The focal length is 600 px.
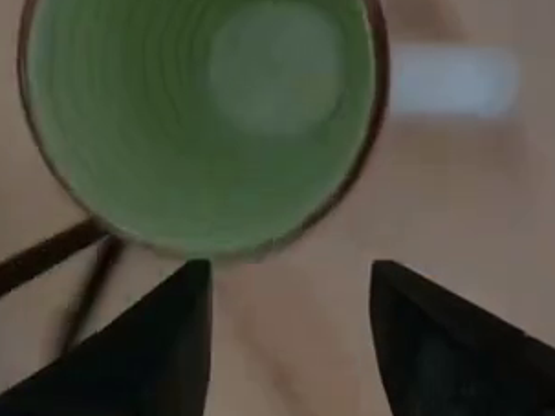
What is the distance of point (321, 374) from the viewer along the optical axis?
0.25 m

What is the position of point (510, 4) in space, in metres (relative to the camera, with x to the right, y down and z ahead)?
(0.082, -0.072, 0.212)

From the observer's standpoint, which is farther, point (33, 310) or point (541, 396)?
point (33, 310)

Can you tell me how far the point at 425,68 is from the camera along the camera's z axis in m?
0.22

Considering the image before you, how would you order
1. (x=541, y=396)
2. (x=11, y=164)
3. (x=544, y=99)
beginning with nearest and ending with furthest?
(x=541, y=396), (x=544, y=99), (x=11, y=164)

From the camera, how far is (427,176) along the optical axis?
0.23 metres

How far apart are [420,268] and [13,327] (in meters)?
0.18

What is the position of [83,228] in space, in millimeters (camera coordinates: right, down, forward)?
(-81, 8, 243)

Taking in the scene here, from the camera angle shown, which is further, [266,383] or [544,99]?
[266,383]

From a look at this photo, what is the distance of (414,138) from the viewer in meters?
0.23

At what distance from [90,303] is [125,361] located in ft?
0.68

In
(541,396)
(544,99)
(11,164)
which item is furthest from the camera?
(11,164)

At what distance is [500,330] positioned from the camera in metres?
0.08

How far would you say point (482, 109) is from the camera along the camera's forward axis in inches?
8.69

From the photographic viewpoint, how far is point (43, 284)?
0.863ft

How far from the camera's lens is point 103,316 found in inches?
10.28

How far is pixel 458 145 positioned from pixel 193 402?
0.17m

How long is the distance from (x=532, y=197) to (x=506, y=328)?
15.8cm

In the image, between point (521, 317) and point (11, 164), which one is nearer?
point (521, 317)

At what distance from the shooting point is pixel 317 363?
9.85 inches

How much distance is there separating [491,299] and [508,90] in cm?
8.0

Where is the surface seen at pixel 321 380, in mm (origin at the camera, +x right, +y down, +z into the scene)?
(18, 72, 251)
